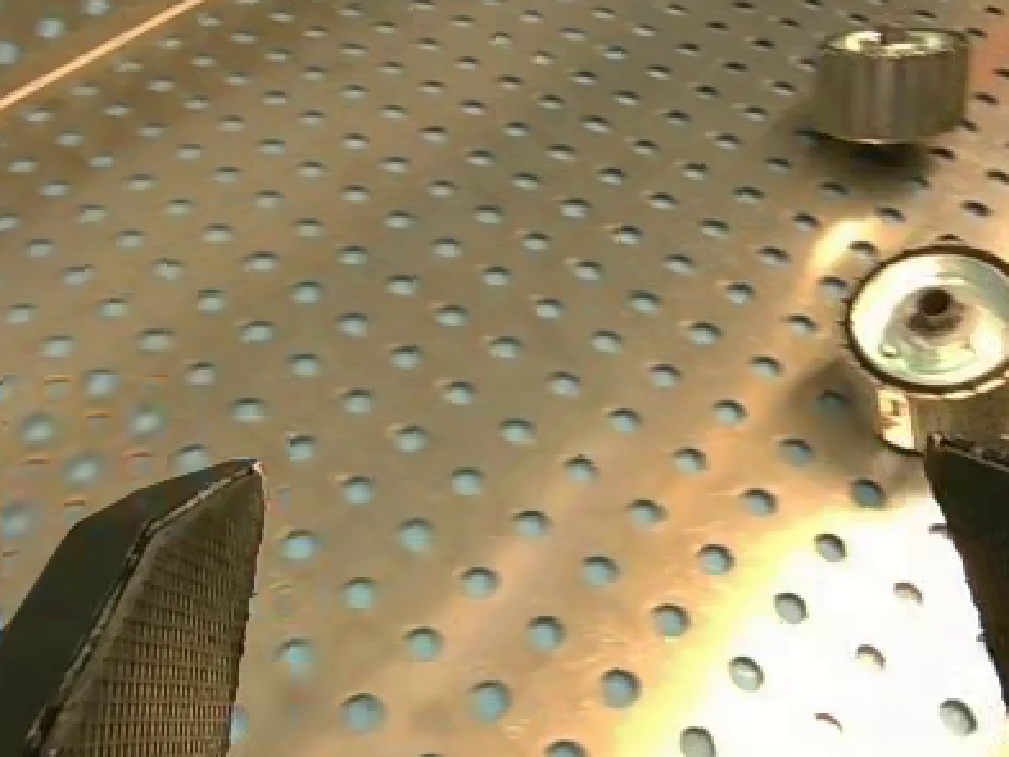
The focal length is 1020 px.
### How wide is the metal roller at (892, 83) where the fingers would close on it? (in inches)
1.5

